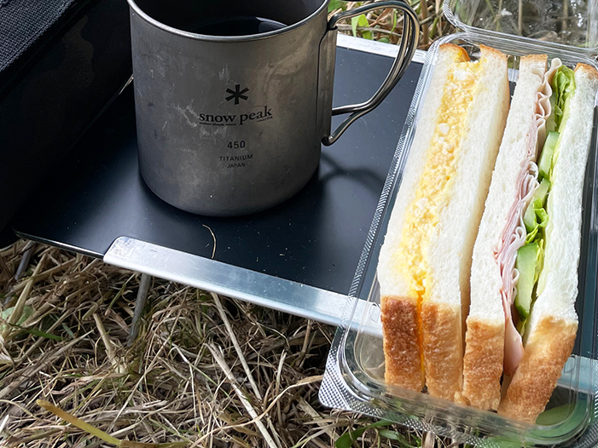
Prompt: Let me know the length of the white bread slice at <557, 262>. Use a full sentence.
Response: Along its longest axis, the white bread slice at <557, 262> measures 12.7 cm.

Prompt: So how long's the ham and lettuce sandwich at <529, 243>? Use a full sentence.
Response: The estimate for the length of the ham and lettuce sandwich at <529, 243> is 13.1 cm.

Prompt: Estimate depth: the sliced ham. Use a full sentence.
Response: The sliced ham appears at a camera distance of 42.8 cm.

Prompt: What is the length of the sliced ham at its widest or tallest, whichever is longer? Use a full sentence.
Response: A ruler laid along the sliced ham would read about 11.8 cm.

